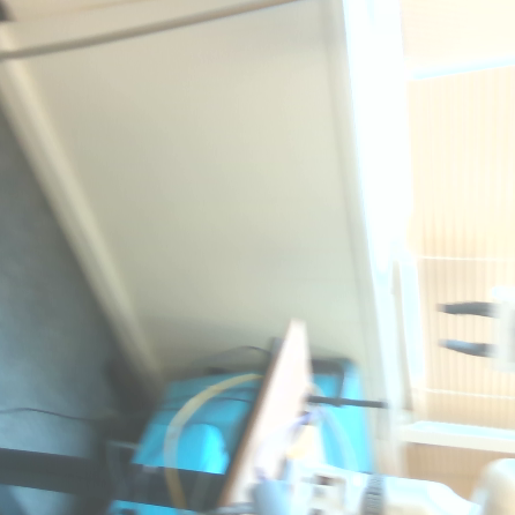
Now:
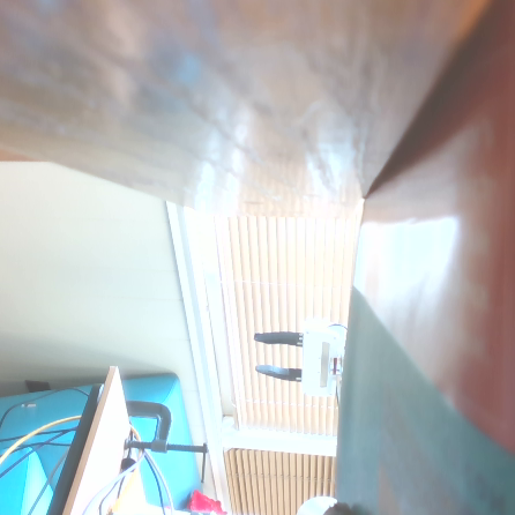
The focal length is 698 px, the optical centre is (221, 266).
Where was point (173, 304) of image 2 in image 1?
[347, 285]
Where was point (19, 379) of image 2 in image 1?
[202, 365]
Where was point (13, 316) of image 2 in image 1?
[194, 301]
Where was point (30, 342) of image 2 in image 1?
[210, 326]
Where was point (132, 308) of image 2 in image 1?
[306, 291]
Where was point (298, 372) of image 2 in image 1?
[485, 347]
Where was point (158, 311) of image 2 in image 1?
[332, 293]
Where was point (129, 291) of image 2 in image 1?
[303, 273]
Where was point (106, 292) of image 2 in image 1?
[280, 274]
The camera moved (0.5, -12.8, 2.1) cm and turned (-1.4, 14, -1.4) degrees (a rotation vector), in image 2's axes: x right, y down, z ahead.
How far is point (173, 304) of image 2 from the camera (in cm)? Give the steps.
Match in image 1: (347, 285)
Lens distortion: small
Without the rotation = (347, 285) rotated by (1.4, -14, 1.4) degrees = (175, 269)
Shift in y = 269 − 304 = -35 px
Pixels from centre = 269 − 266 = 3 px
Depth = (focal length × move down − pixels from centre × move ahead) / shift = (698 × (-12.8) − 3 × 2.1) / (-35) = (-8934.4 − 6.3) / (-35) = -8940.7 / (-35) = 255.4 cm
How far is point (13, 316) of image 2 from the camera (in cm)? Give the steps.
Match in image 1: (194, 301)
Lens distortion: small
Without the rotation = (194, 301) rotated by (1.4, -14, 1.4) degrees = (17, 282)
Shift in y = 282 − 316 = -34 px
Pixels from centre = 282 − 266 = 16 px
Depth = (focal length × move down − pixels from centre × move ahead) / shift = (698 × (-12.8) − 16 × 2.1) / (-34) = (-8934.4 − 33.6) / (-34) = -8968 / (-34) = 263.8 cm
